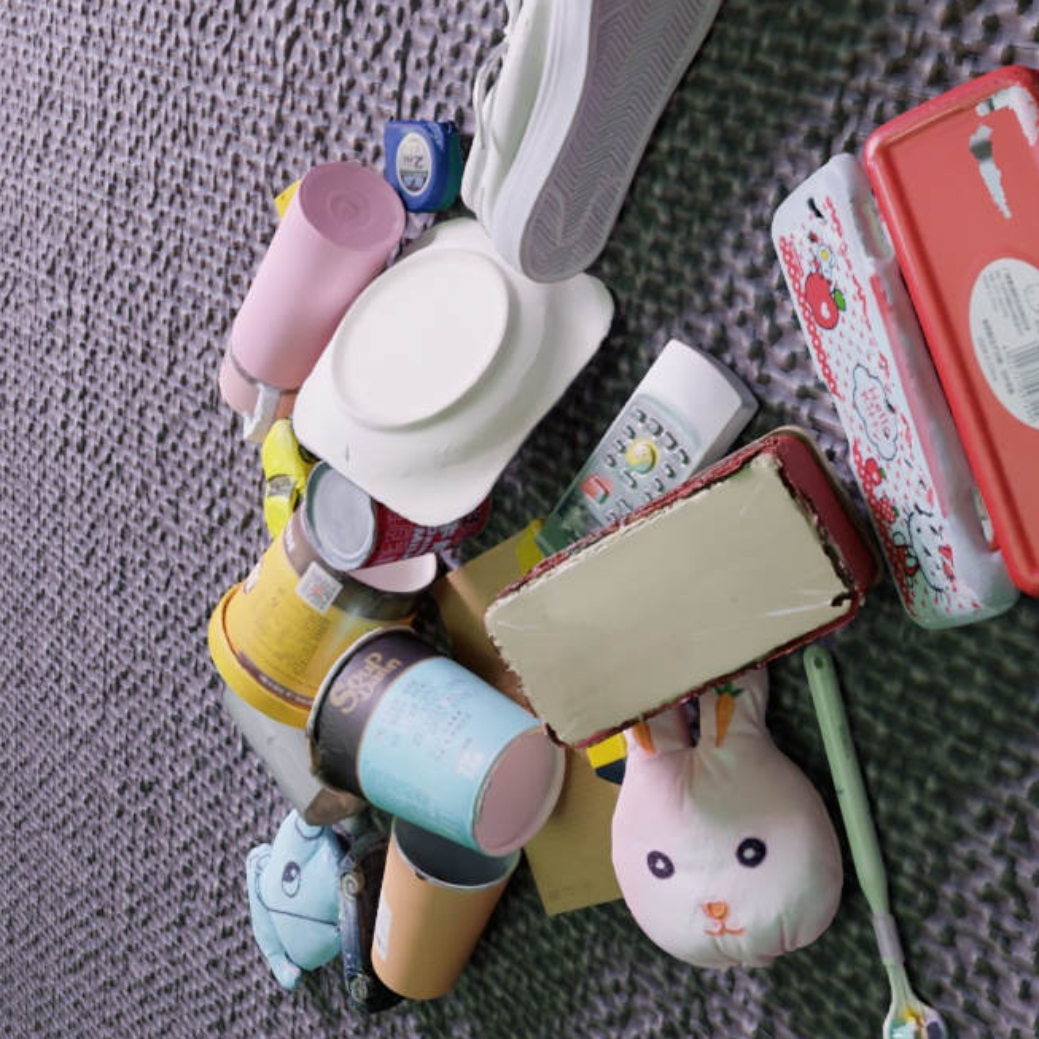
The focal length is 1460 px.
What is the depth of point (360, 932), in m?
0.949
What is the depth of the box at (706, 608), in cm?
66.7
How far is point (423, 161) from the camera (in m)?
0.826
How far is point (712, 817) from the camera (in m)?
0.693
